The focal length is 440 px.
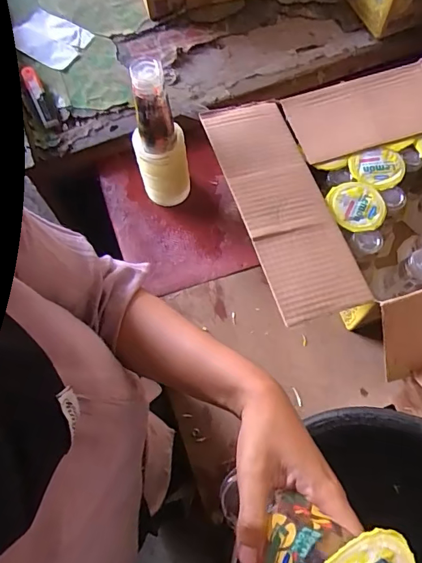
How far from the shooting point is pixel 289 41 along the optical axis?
0.813 meters

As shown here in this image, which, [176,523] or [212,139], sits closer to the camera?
[212,139]

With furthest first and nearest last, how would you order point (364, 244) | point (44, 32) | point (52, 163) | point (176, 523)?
point (176, 523) → point (44, 32) → point (52, 163) → point (364, 244)

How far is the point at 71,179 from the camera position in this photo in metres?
0.753

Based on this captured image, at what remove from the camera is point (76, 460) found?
28.3 cm

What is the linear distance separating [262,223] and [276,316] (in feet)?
0.534

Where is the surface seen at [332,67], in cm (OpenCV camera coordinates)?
(22.3, -39.1, 79.9)

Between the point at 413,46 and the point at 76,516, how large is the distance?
91.3 cm

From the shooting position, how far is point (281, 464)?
268 millimetres

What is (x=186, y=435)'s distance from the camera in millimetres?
602

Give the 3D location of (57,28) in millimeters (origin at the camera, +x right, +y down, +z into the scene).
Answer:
(-296, -490, 845)

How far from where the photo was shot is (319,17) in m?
0.839

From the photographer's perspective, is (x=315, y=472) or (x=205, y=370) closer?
(x=315, y=472)

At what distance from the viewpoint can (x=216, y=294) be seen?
669 millimetres

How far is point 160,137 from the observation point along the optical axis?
1.949 ft

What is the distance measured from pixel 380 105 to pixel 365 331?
0.331 meters

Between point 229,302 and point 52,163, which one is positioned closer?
point 229,302

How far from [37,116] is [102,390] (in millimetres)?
624

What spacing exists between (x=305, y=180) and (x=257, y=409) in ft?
1.254

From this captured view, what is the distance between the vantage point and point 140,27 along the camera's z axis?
0.831 m

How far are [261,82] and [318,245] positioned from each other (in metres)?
0.384

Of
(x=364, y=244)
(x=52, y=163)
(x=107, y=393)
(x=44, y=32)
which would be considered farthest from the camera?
(x=44, y=32)

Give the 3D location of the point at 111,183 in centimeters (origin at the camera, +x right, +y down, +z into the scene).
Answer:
(-17.3, -17.0, 75.4)
